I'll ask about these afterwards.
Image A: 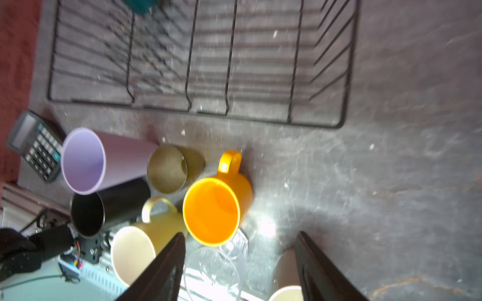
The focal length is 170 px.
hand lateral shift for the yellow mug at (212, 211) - left by 4.6 cm
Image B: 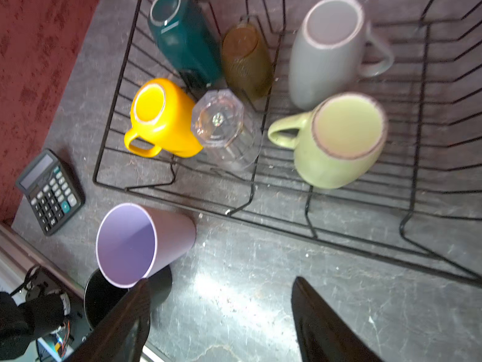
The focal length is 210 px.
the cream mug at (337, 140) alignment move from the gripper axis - right by 10.2 cm; up by 3.2 cm
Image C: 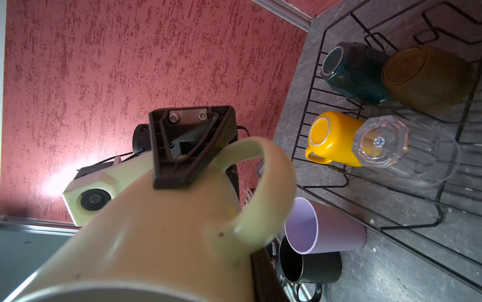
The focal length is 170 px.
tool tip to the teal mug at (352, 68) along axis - 23.9 cm
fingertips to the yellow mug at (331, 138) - 25.3 cm
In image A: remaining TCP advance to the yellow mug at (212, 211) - 15.0 cm
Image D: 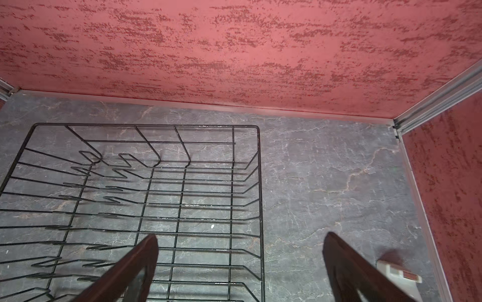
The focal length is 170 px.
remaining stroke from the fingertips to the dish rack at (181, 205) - 22.0 cm
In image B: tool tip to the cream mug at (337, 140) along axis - 11.0 cm
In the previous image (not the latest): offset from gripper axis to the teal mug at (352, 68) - right by 18.4 cm; up by 7.2 cm
